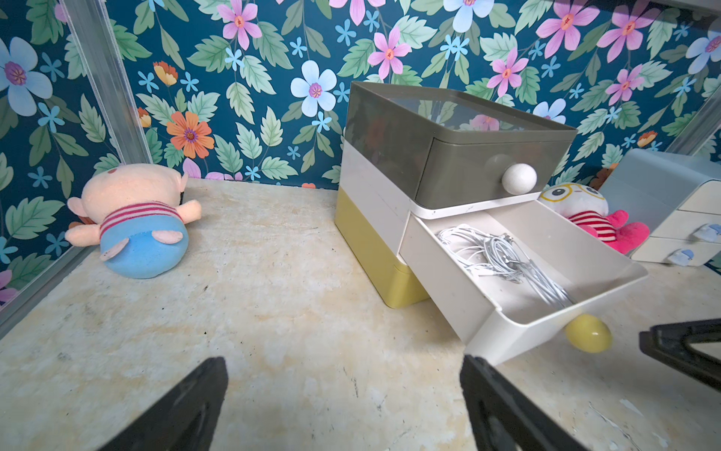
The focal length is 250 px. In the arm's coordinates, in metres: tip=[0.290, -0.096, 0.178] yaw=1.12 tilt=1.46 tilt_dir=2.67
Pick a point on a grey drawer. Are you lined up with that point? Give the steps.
Grey drawer: pixel (460, 167)
Spot straight below the gripper: below the picture
Offset right in the picture ≈ 0.098 m
Offset up in the picture ≈ 0.163 m
Picture right, in the arm's axes = (cos(yaw), sin(yaw)) = (cos(1.12), sin(1.12)) = (0.436, 0.900)
Picture up, in the arm's axes = (-sin(yaw), cos(yaw)) = (-0.900, 0.436)
Move = offset right × picture right + offset up × picture up = 0.098 × (0.436, 0.900) + 0.163 × (-0.900, 0.436) = (-0.104, 0.159) m
Target = tip + move = (0.290, -0.096) + (-0.104, 0.159) = (0.186, 0.063) m
Distance to move = √((-0.104)² + 0.159²) = 0.190 m
Lined up (within 0.02 m)? 0.190 ≥ 0.02, so no
